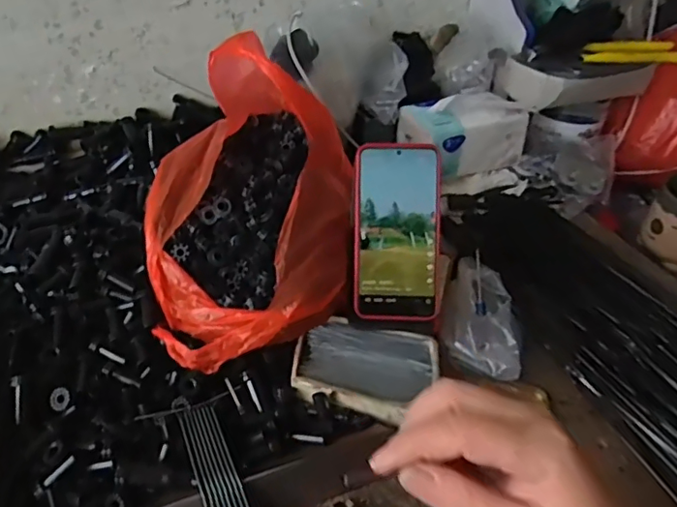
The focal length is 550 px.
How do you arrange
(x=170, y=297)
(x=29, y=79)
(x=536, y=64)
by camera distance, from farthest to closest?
(x=536, y=64) > (x=29, y=79) > (x=170, y=297)

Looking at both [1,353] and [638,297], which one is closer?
[1,353]

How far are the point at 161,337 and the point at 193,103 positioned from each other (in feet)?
1.38

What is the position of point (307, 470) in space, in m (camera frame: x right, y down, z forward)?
(-0.029, 0.178, 0.470)

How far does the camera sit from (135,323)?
49.2cm

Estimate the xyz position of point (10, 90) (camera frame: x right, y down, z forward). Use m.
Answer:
(-0.429, -0.213, 0.638)

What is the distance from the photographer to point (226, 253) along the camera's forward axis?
525 millimetres

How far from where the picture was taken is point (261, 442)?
46.5 centimetres

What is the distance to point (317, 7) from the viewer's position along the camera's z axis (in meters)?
0.70

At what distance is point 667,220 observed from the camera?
0.77 m

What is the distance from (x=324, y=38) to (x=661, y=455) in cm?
54.9

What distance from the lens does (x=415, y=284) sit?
535 millimetres

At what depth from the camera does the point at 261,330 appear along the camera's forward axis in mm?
476

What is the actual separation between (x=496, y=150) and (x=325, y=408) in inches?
17.32

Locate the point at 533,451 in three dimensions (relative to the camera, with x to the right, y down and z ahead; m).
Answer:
(0.079, 0.082, 0.256)

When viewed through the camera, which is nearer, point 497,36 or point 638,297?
point 638,297

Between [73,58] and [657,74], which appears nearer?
[73,58]

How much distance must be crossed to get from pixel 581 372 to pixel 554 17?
21.18 inches

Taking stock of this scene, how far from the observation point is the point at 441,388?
10.94 inches

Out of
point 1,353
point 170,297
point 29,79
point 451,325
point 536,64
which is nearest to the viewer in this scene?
point 1,353

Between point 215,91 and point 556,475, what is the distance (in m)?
0.44

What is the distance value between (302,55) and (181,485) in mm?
494

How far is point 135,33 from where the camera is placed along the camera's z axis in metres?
0.66
